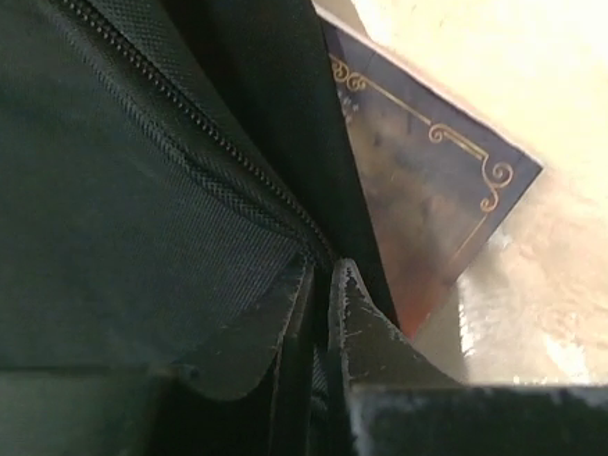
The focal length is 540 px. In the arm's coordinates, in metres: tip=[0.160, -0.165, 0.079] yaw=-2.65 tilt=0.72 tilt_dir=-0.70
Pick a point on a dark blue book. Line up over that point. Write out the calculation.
Dark blue book: at (444, 180)
Going straight down, the gripper lands at: (352, 245)
Gap right in the image ~ 0.024 m
Gap up in the image ~ 0.018 m
Image right, in the arm's axes = (cos(yaw), sin(yaw)) = (cos(-2.65), sin(-2.65)) = (-0.882, -0.472)
Image up, in the arm's axes = (-sin(yaw), cos(yaw)) = (0.472, -0.882)
Move = gap right * image right + gap up * image up = 0.024 * (-0.882, -0.472) + 0.018 * (0.472, -0.882) = (-0.013, -0.027) m
Target = tip + move = (0.160, -0.165) + (-0.013, -0.027) = (0.147, -0.192) m
Distance to move = sqrt((-0.013)**2 + (-0.027)**2) = 0.030 m
Lined up already (within 0.02 m)? 0.030 >= 0.02, so no
